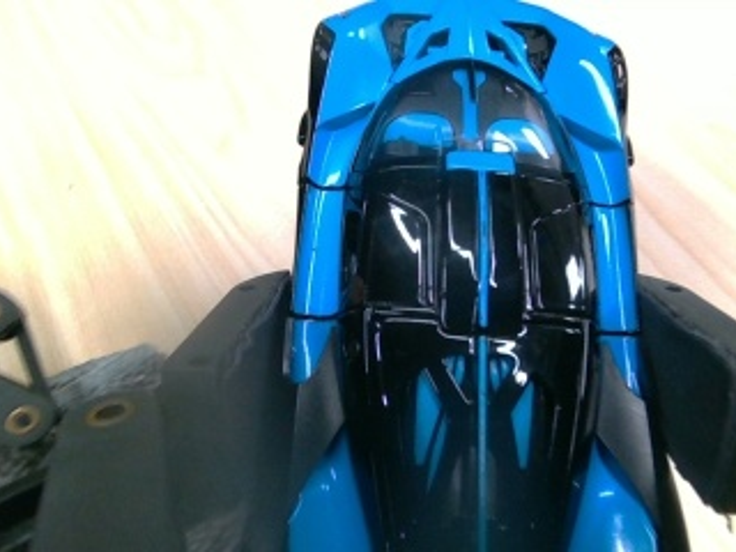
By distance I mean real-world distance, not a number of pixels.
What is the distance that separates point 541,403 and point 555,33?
68 mm

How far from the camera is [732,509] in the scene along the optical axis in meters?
0.06

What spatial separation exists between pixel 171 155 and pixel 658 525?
0.24 meters

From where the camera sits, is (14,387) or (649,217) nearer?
(14,387)

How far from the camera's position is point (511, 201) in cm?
7.6

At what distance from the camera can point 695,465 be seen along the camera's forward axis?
2.64 inches

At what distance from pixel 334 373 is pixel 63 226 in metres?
0.21

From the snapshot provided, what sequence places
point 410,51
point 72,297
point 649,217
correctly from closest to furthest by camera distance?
point 410,51, point 649,217, point 72,297

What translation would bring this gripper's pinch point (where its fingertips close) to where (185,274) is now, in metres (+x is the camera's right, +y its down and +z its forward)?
(-0.094, -0.007, 0.104)

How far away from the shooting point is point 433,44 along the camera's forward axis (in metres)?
0.09

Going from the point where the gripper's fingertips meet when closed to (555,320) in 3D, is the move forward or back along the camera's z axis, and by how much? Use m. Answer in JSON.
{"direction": "back", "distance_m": 0.036}

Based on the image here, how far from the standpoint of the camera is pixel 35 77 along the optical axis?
0.915 feet

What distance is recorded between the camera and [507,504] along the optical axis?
2.79 inches

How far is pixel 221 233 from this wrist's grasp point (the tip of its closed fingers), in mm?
137

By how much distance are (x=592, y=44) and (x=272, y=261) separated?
15.1cm

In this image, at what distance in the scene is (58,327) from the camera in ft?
0.71

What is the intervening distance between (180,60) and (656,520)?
0.28m

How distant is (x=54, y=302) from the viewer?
221 millimetres

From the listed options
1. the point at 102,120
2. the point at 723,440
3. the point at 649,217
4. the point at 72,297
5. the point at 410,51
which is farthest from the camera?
the point at 102,120

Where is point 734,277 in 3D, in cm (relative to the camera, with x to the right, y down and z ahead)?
(13.9, 0.0, 17.7)

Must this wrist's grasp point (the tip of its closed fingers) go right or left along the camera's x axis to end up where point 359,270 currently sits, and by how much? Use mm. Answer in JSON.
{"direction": "left", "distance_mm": 19}

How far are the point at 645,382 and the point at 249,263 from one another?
0.546 feet

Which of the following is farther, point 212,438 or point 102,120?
point 102,120

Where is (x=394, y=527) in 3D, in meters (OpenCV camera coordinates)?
(0.004, 0.037, 0.073)

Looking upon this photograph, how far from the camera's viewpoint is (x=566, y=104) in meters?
0.09

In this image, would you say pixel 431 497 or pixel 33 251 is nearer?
pixel 431 497

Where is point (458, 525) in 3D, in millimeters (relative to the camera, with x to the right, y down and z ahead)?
(13, 36, 71)
